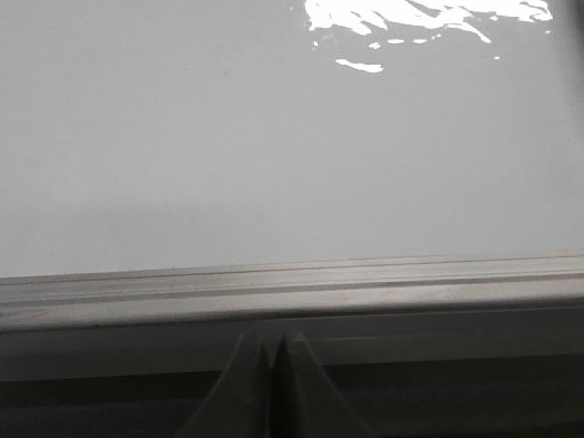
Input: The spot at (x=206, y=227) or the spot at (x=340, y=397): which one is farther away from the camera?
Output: spot at (x=206, y=227)
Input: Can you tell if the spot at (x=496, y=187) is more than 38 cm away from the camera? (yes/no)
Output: No.
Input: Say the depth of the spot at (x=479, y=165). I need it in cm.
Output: 21.7
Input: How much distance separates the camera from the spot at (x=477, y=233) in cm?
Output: 21.5
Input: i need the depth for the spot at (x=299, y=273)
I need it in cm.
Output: 21.2
